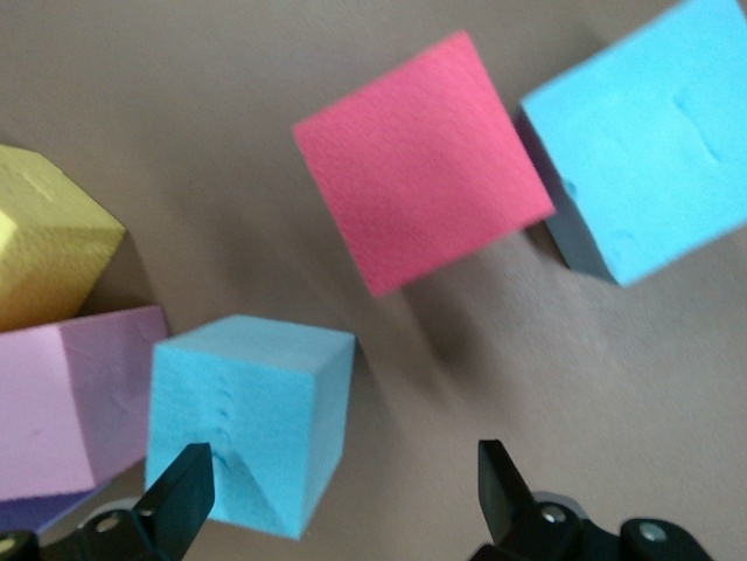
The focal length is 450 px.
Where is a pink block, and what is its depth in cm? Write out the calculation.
Location: (76, 374)
Edges: (83, 318), (83, 490)
Apparent size = 490 - 318 = 172 px
Actual size ≈ 6.3 cm
Depth = focal length * actual size / apparent size = 450 * 6.3 / 172 = 16.5 cm
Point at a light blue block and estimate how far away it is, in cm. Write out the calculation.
Location: (639, 127)
Edges: (608, 49), (709, 240)
Apparent size = sqrt((709 - 608)^2 + (240 - 49)^2) = 216 px
Actual size ≈ 5.9 cm
Depth = focal length * actual size / apparent size = 450 * 5.9 / 216 = 12.3 cm
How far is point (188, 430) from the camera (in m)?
0.153
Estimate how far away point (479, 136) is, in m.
0.129
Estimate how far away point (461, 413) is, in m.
0.196
